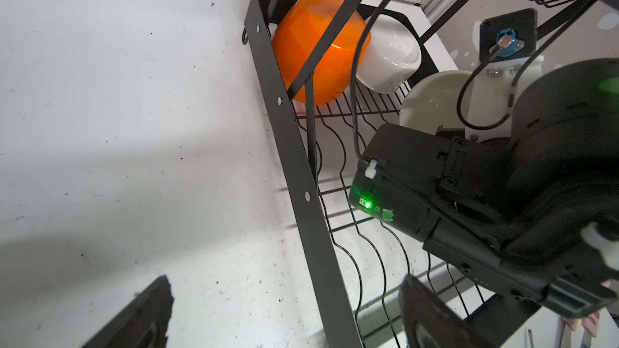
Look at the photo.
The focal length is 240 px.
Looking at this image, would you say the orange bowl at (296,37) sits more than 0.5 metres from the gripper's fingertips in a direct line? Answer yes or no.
no

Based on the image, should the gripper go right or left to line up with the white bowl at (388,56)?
right

